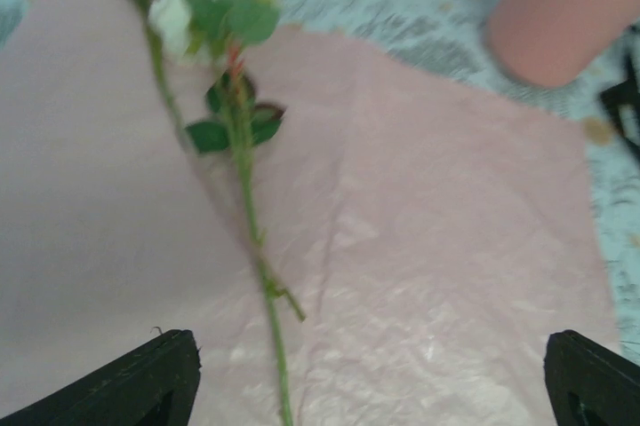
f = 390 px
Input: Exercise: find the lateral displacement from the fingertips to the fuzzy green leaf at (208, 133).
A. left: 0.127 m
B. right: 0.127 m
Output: A
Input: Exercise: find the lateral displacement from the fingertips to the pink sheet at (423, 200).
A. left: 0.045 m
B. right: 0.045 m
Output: B
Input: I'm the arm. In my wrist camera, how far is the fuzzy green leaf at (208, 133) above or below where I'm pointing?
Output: up: 0.001 m
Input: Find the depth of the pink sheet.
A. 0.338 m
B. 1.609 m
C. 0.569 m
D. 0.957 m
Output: A
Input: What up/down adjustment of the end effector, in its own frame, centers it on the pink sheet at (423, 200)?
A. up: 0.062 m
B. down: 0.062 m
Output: B
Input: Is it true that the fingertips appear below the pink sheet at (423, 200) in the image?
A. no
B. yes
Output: B
